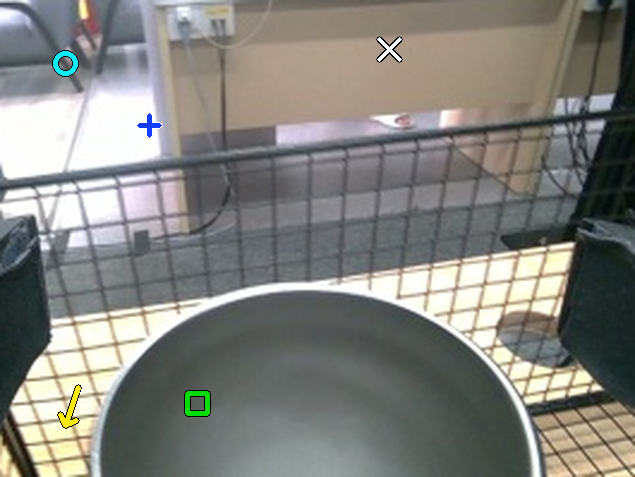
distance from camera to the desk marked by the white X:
1.5 meters
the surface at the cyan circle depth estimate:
2.6 meters
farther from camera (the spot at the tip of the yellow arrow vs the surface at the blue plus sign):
the surface at the blue plus sign
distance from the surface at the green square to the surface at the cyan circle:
3.0 meters
